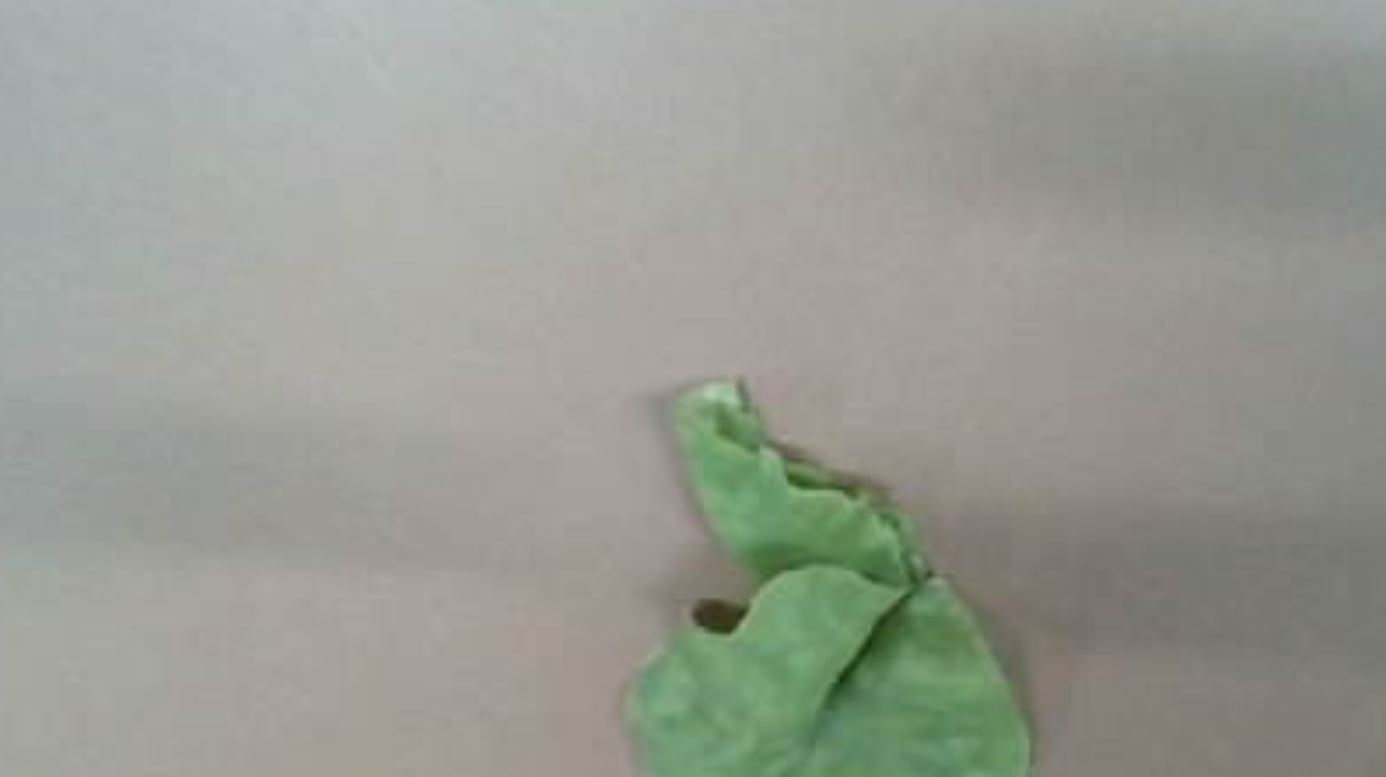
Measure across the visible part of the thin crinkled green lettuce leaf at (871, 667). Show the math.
Physical size ~ 8.3 cm
Endpoints: (678, 634), (1009, 692)
Apparent size = sqrt((1009 - 678)**2 + (692 - 634)**2) = 336 px
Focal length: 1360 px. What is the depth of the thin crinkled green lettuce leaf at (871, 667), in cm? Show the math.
Depth = focal length * physical size / apparent size = 1360 * 8.3 / 336 = 33.6 cm
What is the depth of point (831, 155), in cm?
30.3
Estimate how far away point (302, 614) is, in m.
0.358
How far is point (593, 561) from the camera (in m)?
0.346
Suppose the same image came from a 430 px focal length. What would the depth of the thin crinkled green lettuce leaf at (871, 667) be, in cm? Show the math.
Depth = focal length * physical size / apparent size = 430 * 8.3 / 336 = 10.6 cm
